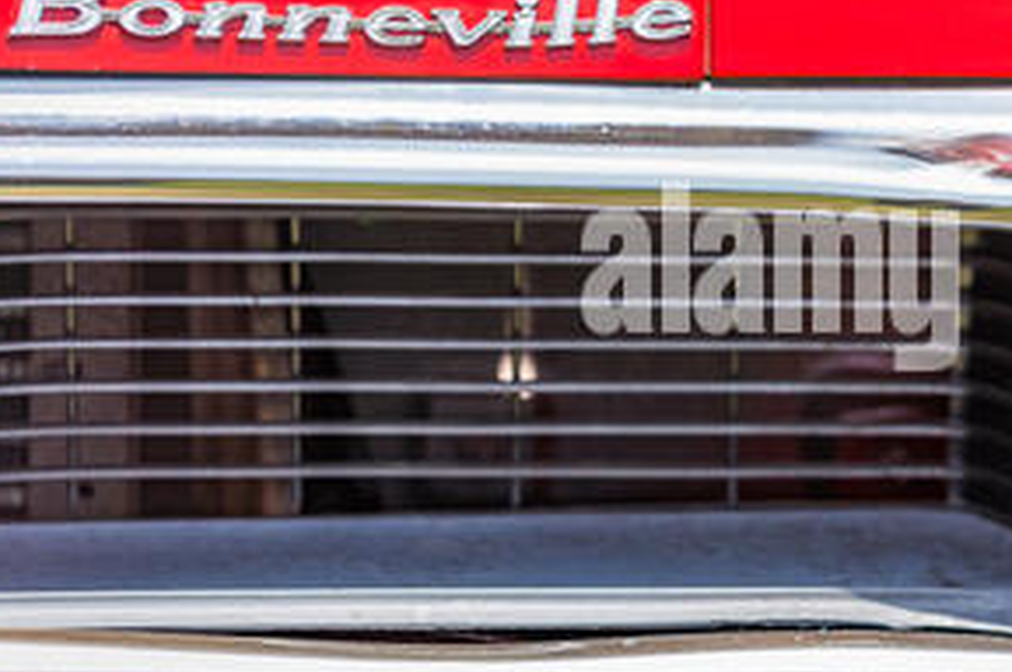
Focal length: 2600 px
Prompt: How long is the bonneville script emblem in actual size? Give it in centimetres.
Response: 24.3 centimetres.

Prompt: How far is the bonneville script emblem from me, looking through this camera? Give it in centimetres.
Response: 94.5 centimetres.

